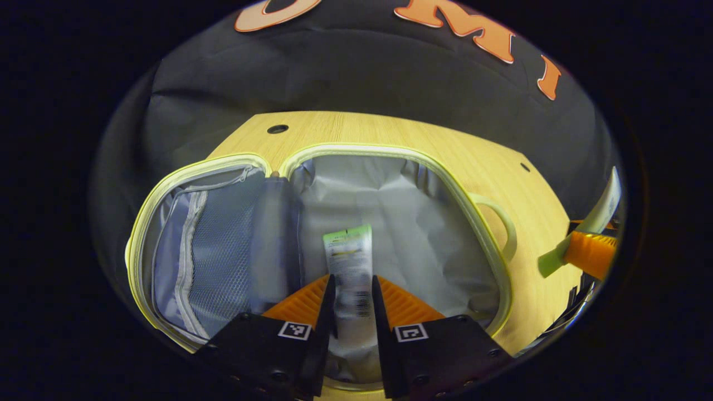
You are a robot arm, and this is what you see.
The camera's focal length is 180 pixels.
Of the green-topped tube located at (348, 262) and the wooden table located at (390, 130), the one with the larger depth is the wooden table.
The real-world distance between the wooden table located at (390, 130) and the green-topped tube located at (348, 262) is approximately 40.2 centimeters.
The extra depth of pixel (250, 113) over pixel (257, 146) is 11.7 centimeters.
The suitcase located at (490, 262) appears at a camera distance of 14.4 centimeters.
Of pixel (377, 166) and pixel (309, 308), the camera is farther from pixel (377, 166).
